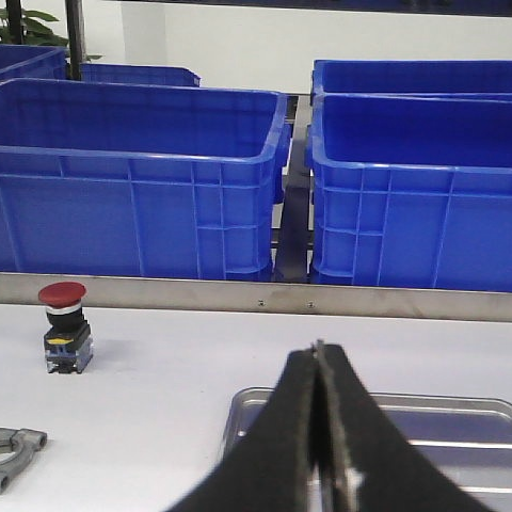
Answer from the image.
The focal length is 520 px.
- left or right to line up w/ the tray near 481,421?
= right
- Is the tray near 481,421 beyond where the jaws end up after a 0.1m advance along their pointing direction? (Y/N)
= Y
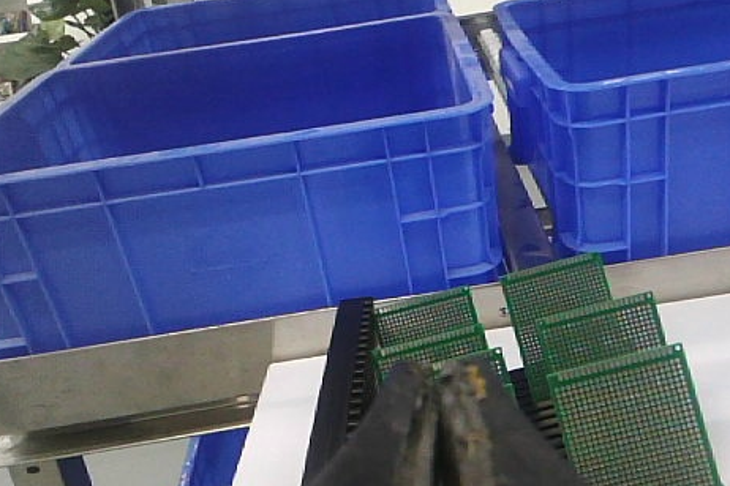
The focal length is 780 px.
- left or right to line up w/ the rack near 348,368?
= left
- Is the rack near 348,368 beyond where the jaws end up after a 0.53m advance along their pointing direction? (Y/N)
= N
